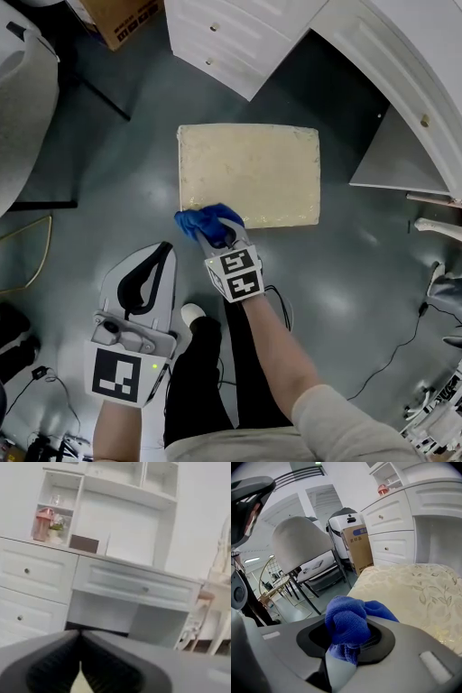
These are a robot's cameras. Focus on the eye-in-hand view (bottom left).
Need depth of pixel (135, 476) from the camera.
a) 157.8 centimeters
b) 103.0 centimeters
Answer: b) 103.0 centimeters
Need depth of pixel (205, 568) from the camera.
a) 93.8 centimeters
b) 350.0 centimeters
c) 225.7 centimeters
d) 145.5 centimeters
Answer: d) 145.5 centimeters
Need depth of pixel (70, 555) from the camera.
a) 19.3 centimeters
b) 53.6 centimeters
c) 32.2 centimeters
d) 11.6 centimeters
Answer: b) 53.6 centimeters
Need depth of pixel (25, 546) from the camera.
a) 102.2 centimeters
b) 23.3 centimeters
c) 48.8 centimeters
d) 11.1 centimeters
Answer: c) 48.8 centimeters
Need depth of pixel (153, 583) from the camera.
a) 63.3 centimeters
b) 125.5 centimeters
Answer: a) 63.3 centimeters
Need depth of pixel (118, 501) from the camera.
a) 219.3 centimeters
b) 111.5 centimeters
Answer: b) 111.5 centimeters
